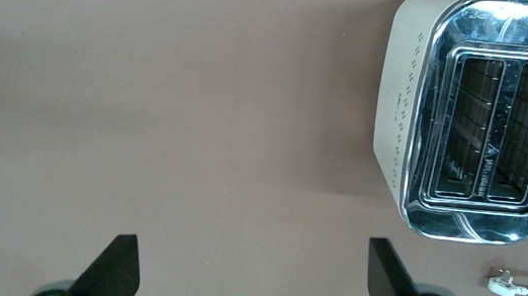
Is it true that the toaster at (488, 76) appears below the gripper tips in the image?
no
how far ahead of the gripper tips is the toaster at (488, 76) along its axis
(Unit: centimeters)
20
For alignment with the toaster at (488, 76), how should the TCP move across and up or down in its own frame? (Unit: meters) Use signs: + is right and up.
[0.20, 0.06]
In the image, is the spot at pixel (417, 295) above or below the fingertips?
below
